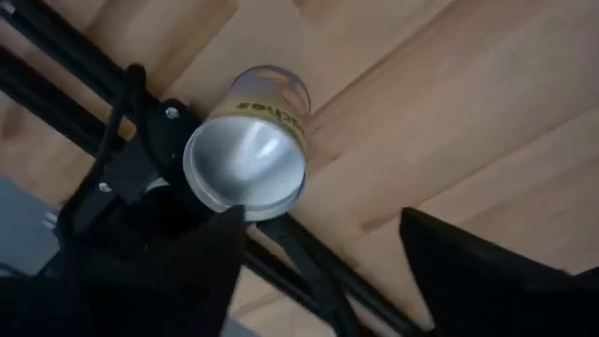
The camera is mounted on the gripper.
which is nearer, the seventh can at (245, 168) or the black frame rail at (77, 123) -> seventh can
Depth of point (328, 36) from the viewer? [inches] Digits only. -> 8.5
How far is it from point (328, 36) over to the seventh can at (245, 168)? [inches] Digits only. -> 4.7
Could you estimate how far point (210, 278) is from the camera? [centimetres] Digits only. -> 7.4
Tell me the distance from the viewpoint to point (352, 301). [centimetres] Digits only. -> 37.0
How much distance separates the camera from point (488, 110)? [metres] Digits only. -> 0.240
